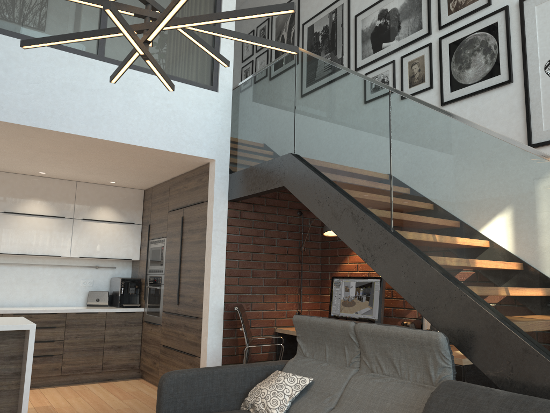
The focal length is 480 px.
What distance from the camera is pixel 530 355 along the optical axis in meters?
2.17

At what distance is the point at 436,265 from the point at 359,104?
4.26 ft

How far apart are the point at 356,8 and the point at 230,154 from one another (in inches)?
85.5

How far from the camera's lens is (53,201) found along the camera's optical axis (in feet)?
19.0

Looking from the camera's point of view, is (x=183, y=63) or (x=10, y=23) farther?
(x=183, y=63)

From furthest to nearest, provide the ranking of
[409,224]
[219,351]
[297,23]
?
[297,23] → [219,351] → [409,224]

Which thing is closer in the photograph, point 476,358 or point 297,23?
point 476,358

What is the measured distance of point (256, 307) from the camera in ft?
15.7

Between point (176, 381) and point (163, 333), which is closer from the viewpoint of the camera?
point (176, 381)

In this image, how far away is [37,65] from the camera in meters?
3.90

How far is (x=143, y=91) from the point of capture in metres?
4.39

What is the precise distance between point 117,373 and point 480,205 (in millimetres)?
4846

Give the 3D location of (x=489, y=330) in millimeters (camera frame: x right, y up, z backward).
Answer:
(1055, -613, -2348)

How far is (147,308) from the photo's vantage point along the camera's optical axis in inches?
253

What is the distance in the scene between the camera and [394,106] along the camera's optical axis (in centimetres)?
309

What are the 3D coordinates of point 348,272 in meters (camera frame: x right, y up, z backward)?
(0.76, -0.69, -4.96)

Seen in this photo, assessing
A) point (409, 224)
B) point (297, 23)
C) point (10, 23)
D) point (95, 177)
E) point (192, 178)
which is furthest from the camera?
point (297, 23)

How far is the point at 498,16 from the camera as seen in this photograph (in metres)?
3.81

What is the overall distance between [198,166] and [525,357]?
3651 millimetres

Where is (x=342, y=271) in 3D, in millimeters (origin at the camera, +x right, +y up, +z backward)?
(717, -683, -5028)

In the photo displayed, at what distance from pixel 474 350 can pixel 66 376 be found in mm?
4701

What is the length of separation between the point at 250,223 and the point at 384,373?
246 centimetres

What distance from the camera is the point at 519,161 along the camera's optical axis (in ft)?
7.74
